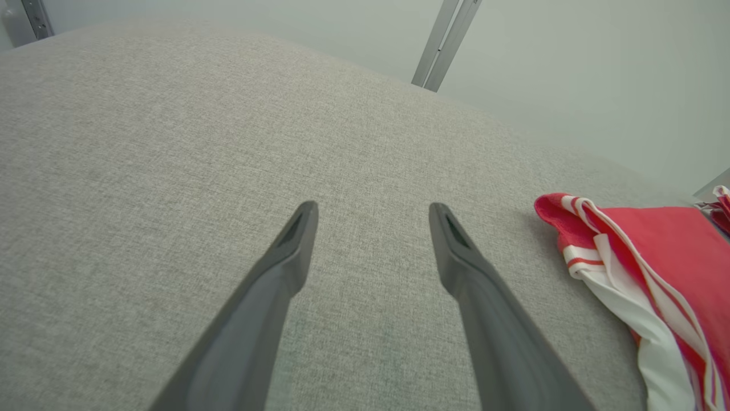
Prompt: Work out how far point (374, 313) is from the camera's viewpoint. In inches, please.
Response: 6.0 inches

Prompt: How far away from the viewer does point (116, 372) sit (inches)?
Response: 4.3 inches

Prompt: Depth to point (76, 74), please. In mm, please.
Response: 218 millimetres

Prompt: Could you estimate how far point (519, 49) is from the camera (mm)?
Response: 652 millimetres

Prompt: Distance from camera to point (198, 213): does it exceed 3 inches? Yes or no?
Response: yes

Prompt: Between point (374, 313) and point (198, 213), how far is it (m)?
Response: 0.117 metres

